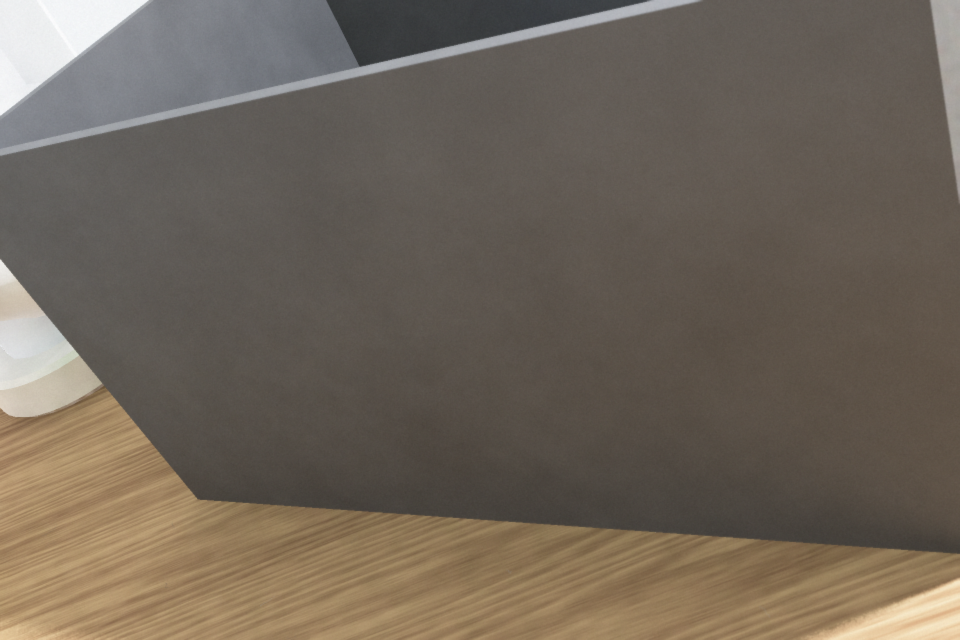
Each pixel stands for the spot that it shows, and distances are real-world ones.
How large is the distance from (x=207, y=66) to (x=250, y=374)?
0.21 metres

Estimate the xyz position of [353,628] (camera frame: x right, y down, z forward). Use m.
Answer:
(-0.055, 0.135, 0.436)

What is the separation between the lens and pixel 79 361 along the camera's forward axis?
2.244ft

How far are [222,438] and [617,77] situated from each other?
30.5 cm

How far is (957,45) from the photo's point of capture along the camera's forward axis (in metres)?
0.27

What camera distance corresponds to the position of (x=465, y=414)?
1.334 ft

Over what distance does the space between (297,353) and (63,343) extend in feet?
1.14

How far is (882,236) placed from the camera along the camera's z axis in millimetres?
277

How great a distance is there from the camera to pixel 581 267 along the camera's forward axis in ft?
1.07

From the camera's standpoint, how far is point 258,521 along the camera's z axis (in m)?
0.52

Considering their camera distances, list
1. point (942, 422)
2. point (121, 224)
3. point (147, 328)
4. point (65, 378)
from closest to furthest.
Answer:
1. point (942, 422)
2. point (121, 224)
3. point (147, 328)
4. point (65, 378)

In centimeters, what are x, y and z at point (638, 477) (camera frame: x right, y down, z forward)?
(6.2, 6.2, 39.2)

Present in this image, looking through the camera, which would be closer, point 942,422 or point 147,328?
point 942,422

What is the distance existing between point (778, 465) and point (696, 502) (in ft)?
0.14

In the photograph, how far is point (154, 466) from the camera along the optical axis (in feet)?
1.96

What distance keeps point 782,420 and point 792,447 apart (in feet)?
0.04

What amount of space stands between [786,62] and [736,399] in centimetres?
12.9

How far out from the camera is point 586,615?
39.4 cm

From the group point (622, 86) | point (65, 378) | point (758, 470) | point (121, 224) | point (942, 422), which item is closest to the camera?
point (622, 86)

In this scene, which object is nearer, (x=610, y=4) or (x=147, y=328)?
(x=147, y=328)

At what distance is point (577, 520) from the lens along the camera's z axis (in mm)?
428

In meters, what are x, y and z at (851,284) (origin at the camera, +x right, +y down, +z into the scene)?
(0.109, -0.010, 0.292)
